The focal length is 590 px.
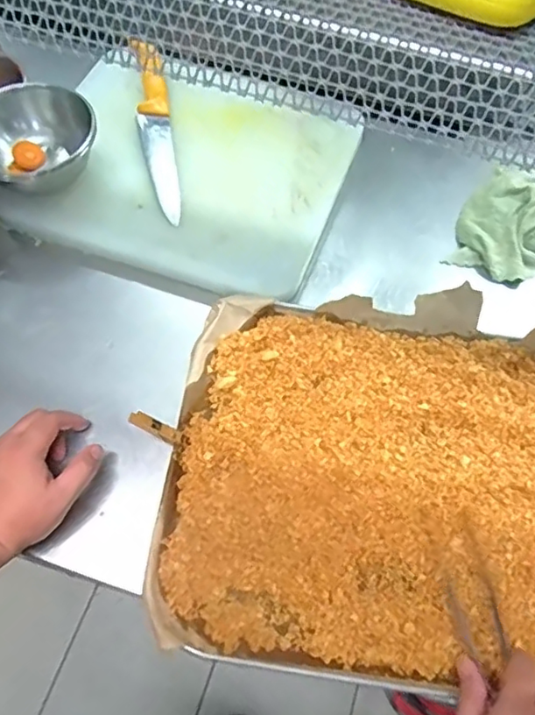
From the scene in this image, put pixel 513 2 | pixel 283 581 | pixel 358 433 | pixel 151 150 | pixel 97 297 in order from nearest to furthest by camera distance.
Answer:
pixel 513 2, pixel 283 581, pixel 358 433, pixel 97 297, pixel 151 150

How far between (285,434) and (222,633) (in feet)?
0.651

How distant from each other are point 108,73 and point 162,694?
1.257 metres

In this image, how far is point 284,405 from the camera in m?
0.636

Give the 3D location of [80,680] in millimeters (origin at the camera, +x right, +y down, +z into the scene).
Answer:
(-417, 728, 1360)

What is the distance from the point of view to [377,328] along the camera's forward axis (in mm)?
673

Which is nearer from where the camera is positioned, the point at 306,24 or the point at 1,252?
the point at 306,24

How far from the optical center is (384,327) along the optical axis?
2.211 feet

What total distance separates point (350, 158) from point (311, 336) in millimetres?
300

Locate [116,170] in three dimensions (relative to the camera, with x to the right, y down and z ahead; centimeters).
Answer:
(-19.6, -24.4, 77.6)

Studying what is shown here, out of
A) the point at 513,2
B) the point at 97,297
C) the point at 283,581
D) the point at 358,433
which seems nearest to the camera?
the point at 513,2

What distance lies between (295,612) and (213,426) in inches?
7.78

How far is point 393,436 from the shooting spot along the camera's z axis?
61.8cm

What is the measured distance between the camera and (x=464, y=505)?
58.0 cm

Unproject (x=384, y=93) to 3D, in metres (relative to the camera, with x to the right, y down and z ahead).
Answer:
(0.055, -0.123, 0.269)

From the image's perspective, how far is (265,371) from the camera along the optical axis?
0.649 metres

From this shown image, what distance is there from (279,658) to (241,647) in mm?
35

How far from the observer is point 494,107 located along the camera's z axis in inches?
10.11

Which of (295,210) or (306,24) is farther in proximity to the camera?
(295,210)

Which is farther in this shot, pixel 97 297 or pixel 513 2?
pixel 97 297

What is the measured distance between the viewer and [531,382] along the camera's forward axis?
0.642 meters

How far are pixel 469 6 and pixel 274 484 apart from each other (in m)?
0.446

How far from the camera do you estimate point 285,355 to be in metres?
0.657
